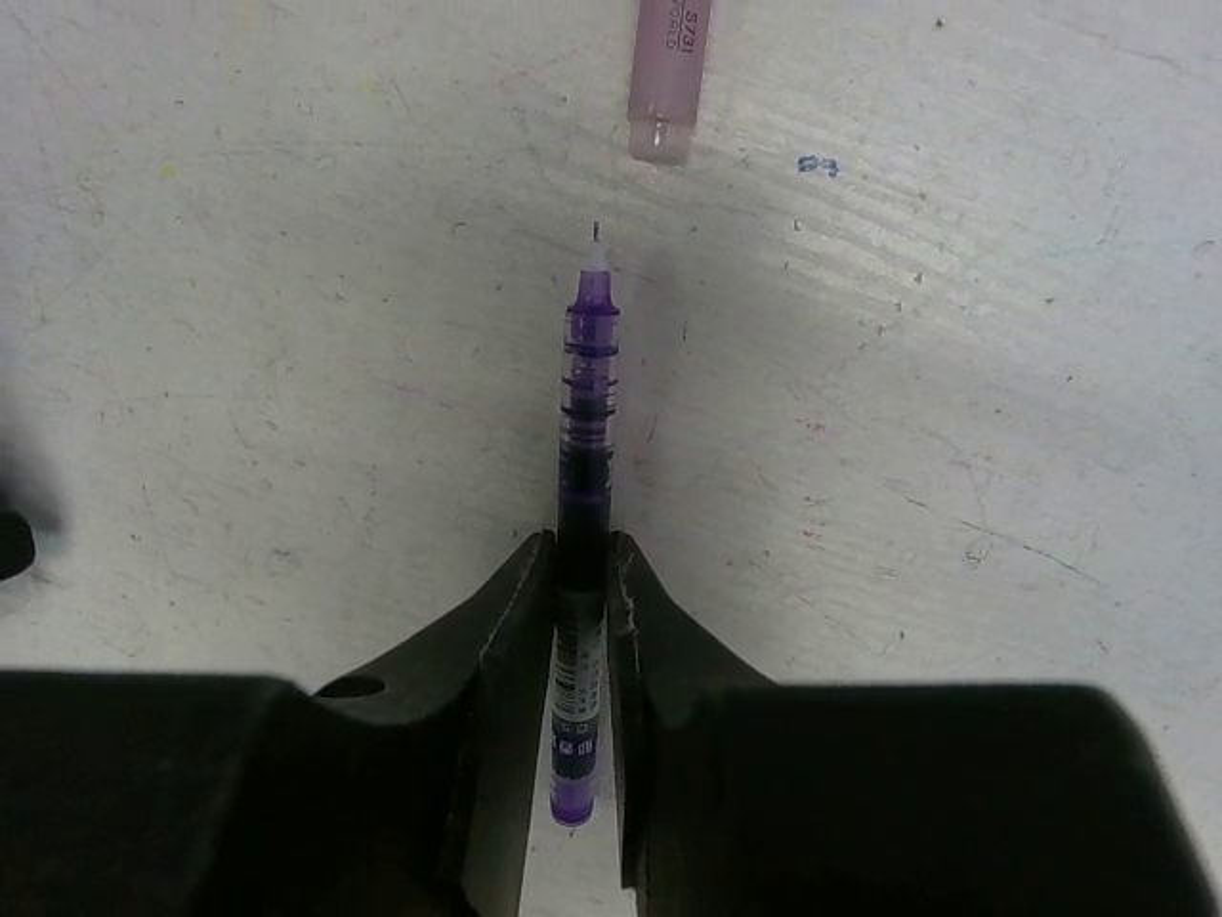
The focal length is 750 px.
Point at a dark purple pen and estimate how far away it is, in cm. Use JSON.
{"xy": [592, 319], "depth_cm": 12.8}
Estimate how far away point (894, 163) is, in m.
0.125
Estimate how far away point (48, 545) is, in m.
0.165
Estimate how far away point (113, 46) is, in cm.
13.4
